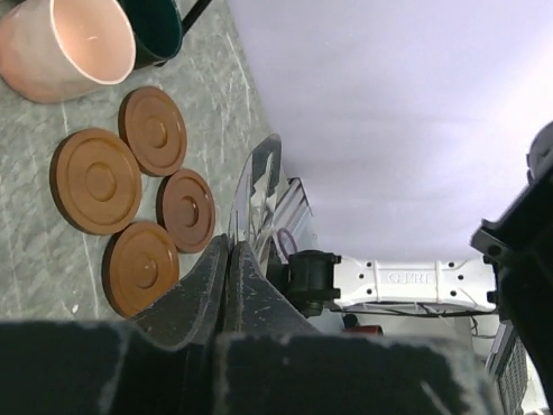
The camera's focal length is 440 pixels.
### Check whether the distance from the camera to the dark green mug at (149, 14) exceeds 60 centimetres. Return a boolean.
false

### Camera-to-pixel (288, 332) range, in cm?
Looking through the camera, pixel (288, 332) is about 7.4 centimetres away.

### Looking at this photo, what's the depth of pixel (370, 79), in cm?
From the lens, pixel (370, 79) is about 75.7 centimetres away.

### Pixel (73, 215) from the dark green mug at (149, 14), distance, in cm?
Measured in 3D, the distance from pixel (73, 215) to the dark green mug at (149, 14) is 22.9 centimetres.

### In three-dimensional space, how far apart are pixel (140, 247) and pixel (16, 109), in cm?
Measured point to point, pixel (140, 247) and pixel (16, 109) are 18.7 centimetres apart.

